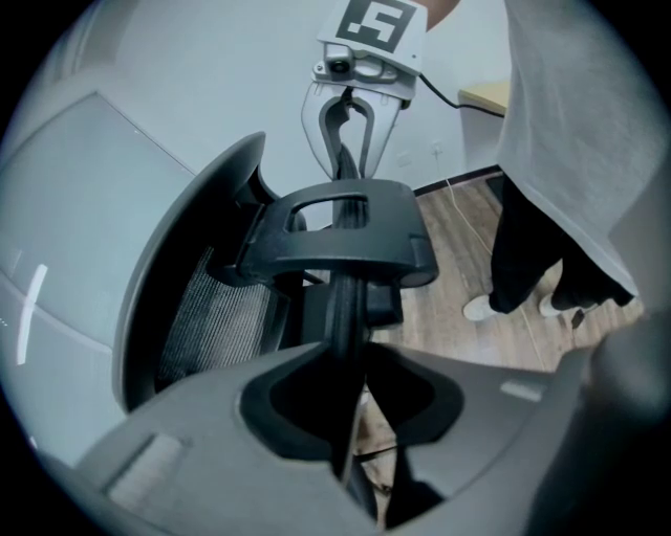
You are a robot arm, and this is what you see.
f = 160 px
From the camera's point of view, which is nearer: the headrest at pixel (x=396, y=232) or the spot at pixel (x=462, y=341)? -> headrest at pixel (x=396, y=232)
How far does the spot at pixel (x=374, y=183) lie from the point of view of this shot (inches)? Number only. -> 4.6
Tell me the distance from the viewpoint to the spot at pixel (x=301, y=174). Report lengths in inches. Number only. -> 45.8
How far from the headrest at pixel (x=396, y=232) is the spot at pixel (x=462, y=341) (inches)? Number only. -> 42.0
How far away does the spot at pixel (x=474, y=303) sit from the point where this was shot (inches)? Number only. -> 31.6
